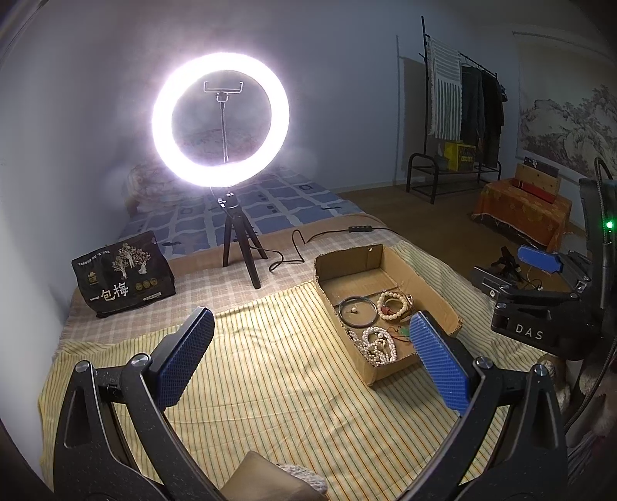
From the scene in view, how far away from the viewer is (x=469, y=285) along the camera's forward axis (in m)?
0.441

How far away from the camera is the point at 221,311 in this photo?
415mm

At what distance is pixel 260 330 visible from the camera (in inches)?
15.19

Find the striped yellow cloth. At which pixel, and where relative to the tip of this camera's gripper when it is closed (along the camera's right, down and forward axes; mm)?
[270, 366], offset (-59, 151, 191)

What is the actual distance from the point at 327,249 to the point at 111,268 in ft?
1.730

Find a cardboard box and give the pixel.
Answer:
(435,296)

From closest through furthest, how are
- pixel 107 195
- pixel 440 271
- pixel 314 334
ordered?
pixel 314 334 < pixel 440 271 < pixel 107 195

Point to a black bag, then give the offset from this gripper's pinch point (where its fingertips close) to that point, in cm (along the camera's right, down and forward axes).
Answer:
(123,279), offset (-40.3, 4.4, 26.5)

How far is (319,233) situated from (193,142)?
77.5 cm

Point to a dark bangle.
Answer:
(358, 312)

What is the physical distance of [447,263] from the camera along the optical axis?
3.549 feet

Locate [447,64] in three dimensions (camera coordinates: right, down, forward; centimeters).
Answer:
(119.8, -155.2, 136.1)

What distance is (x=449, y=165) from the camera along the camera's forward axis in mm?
1864

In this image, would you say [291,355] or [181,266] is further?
[181,266]

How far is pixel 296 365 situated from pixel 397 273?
269 millimetres

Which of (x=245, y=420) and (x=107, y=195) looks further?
(x=107, y=195)

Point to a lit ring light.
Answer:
(219,119)

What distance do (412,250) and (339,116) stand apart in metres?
1.557

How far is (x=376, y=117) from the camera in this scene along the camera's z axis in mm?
1832

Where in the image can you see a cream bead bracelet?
[393, 305]

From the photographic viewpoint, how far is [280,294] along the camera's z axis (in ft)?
1.513

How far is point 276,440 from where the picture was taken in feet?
0.716

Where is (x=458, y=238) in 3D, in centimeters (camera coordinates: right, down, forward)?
(93.5, -2.8, 128.1)
